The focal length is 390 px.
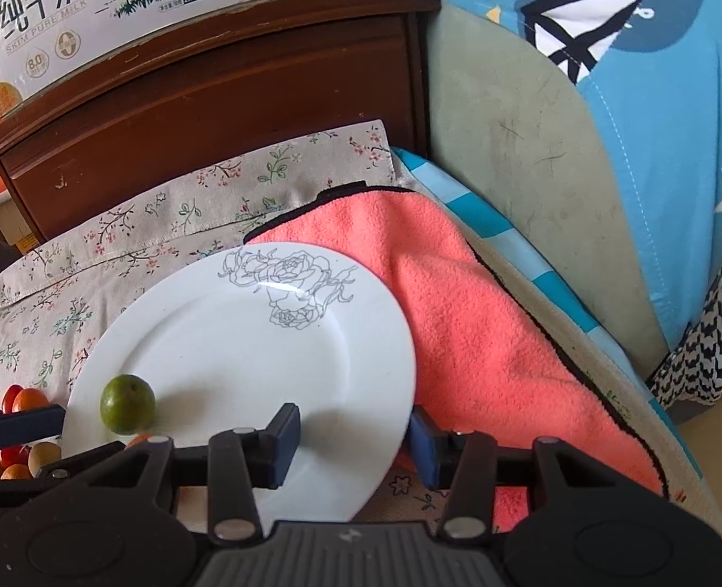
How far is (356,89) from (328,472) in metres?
0.33

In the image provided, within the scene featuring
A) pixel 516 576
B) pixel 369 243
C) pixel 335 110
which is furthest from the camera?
pixel 335 110

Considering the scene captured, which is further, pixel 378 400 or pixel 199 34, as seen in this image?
pixel 199 34

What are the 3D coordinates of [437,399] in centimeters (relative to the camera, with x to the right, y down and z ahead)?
(3.3, 4.5, 15.9)

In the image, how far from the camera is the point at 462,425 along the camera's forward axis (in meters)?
0.15

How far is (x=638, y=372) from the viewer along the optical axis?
19.9 centimetres

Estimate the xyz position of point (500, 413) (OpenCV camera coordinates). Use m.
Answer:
(0.057, 0.047, 0.145)

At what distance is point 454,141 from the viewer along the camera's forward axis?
352mm

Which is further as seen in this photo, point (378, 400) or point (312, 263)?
point (312, 263)

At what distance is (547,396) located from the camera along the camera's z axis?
0.14 meters

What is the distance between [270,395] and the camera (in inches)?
7.09

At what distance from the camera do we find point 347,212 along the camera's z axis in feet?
0.80

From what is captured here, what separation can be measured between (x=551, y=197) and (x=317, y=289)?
163mm

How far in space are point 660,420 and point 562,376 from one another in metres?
0.07

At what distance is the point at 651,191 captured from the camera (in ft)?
0.47

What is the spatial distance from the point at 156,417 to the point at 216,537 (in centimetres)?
15.5

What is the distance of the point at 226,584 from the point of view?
4.0cm

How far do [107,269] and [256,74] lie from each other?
222mm

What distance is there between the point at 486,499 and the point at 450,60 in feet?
1.14

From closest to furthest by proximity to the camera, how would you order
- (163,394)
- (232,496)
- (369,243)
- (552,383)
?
(232,496) → (552,383) → (163,394) → (369,243)

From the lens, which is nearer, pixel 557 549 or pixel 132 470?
pixel 557 549

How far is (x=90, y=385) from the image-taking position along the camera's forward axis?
0.19 meters

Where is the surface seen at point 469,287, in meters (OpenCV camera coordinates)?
(0.054, -0.004, 0.191)
